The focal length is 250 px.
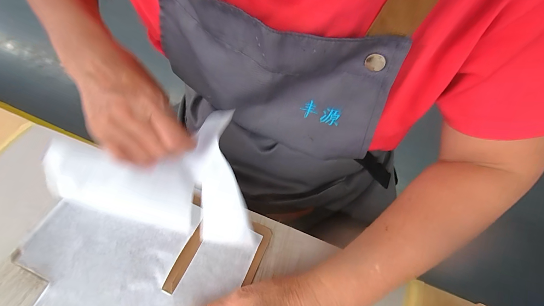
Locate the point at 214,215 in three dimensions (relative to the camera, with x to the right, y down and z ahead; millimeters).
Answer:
(-65, 70, 284)

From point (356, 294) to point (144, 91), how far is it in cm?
26.0

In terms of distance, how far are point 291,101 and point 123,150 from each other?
170 millimetres

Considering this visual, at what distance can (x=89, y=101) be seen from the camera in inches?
9.30

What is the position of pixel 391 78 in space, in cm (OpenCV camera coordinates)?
(9.2, -5.7, 19.4)

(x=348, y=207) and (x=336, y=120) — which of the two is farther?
(x=348, y=207)

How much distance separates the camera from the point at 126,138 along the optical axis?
0.24 m

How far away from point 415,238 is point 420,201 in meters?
0.04

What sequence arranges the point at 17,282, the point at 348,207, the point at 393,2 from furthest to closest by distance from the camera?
the point at 348,207 > the point at 17,282 > the point at 393,2

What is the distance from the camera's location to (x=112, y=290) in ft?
0.86

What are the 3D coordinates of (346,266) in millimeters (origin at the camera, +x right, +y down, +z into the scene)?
(67, 102, 226)

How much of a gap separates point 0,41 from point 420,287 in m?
2.45

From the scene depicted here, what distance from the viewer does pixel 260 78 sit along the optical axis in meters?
0.22

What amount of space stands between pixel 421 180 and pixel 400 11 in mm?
172

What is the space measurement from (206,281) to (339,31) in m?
0.27

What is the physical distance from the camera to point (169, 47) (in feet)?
0.90

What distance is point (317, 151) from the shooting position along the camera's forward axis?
266mm

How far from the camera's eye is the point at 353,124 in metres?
0.23

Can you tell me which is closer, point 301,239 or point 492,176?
point 492,176

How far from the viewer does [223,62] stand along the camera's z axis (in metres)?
0.23

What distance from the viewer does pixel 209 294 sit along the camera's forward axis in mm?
262

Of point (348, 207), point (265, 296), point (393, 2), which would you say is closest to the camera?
point (393, 2)

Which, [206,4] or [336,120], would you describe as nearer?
[206,4]
